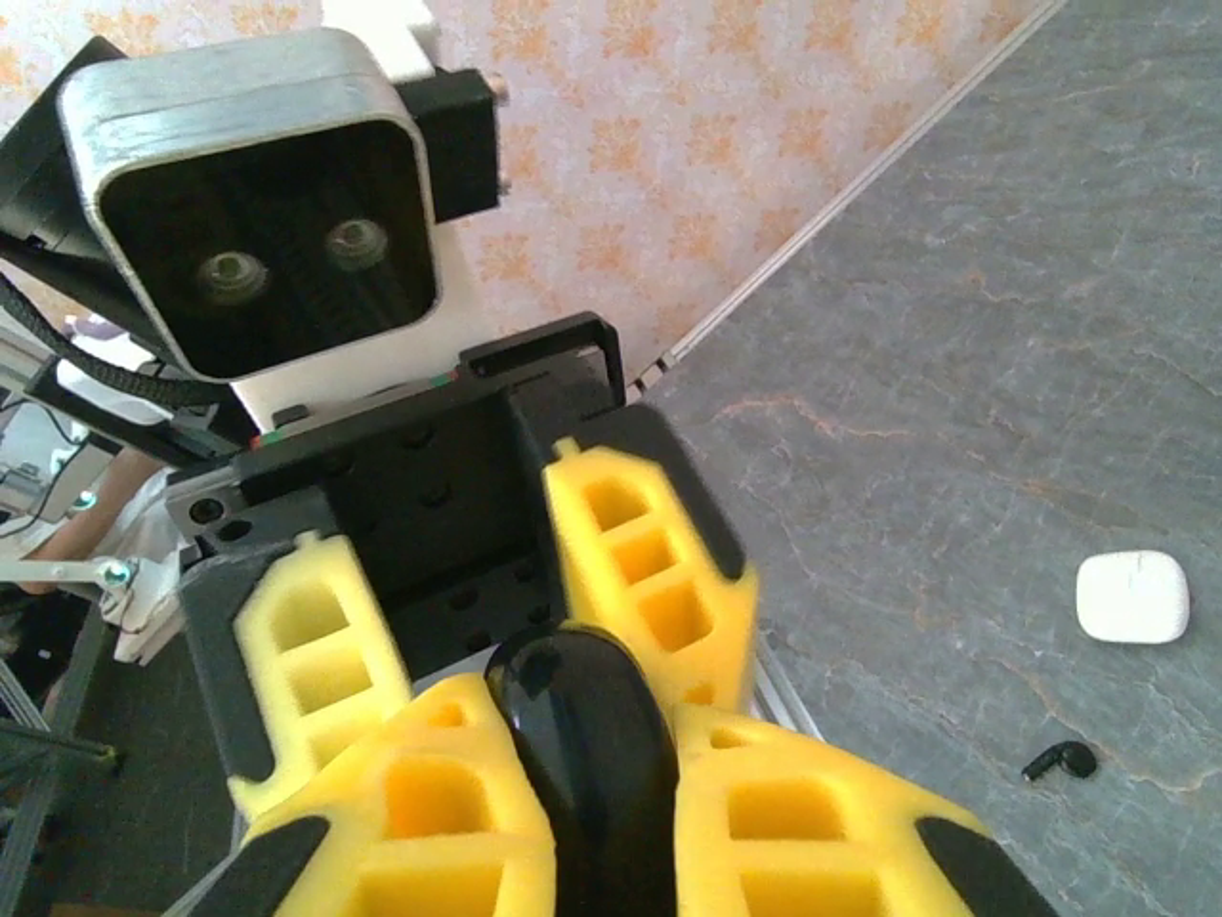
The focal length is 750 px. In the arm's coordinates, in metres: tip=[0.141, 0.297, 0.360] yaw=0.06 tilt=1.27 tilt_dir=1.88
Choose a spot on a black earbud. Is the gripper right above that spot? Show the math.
Black earbud: at (1060, 761)
Where the gripper would land: (621, 733)
Offset right in the image ≈ -0.002 m
Offset up in the image ≈ 0.088 m, ignoring height (the point only appears below the landing spot because of the viewpoint)
Image right, in the arm's axes = (cos(yaw), sin(yaw)) = (cos(0.06), sin(0.06)) = (0.998, 0.060)
Image up, in the arm's axes = (-sin(yaw), cos(yaw)) = (-0.060, 0.998)
Move = offset right · image right + offset up · image up = -0.002 · (0.998, 0.060) + 0.088 · (-0.060, 0.998) = (-0.007, 0.088) m
New position = tip + move = (0.141, 0.297) + (-0.007, 0.088) = (0.134, 0.385) m
Length of the move = √((-0.007)² + 0.088²) = 0.088 m
Lined up (within 0.02 m)? 0.088 ≥ 0.02, so no
